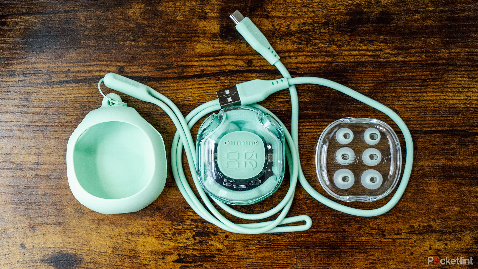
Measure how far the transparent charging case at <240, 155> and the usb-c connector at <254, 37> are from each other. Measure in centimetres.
approximately 8.0 centimetres
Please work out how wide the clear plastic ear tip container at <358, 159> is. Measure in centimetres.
approximately 5.7 centimetres
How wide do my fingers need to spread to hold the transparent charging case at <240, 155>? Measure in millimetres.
approximately 56 millimetres
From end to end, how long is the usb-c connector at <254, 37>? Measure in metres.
approximately 0.044 metres
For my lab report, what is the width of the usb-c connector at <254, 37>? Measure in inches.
approximately 0.5 inches
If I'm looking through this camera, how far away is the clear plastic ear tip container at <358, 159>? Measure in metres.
approximately 0.219 metres
